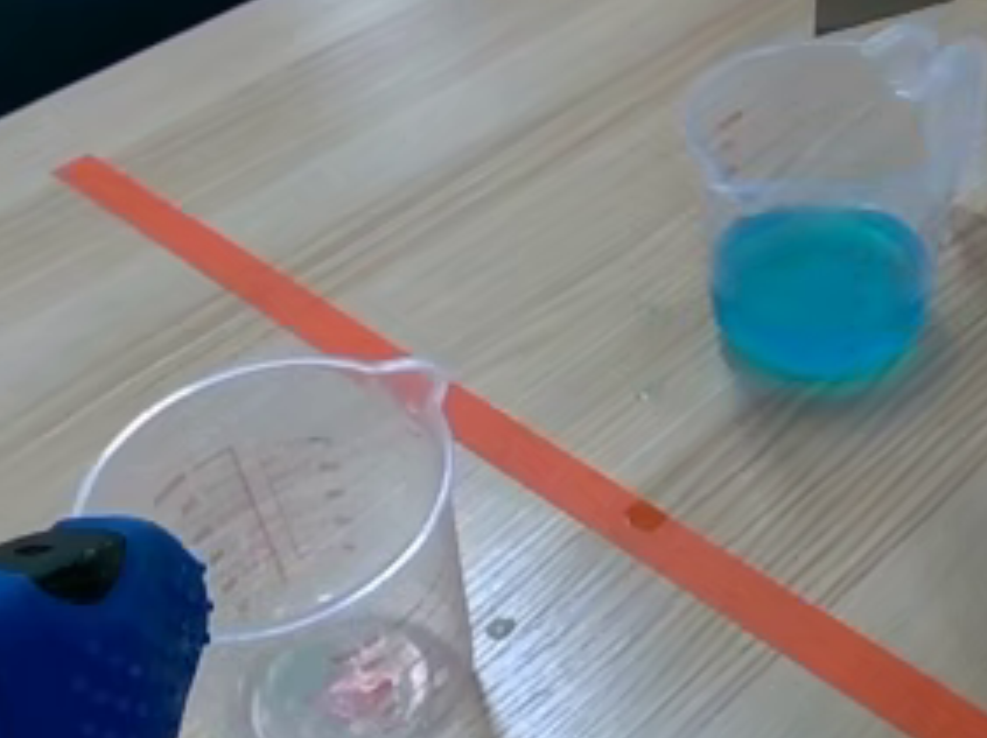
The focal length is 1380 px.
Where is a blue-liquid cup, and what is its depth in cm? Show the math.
Location: (834, 145)
Opposite edges: (712, 229), (968, 190)
Size in pixels = sqrt((968 - 712)^2 + (229 - 190)^2) = 259 px
Physical size: about 8.7 cm
Depth = focal length * physical size / size in pixels = 1380 * 8.7 / 259 = 46.4 cm
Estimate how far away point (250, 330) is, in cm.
51.5
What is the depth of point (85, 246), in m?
0.561
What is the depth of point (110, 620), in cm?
9.7
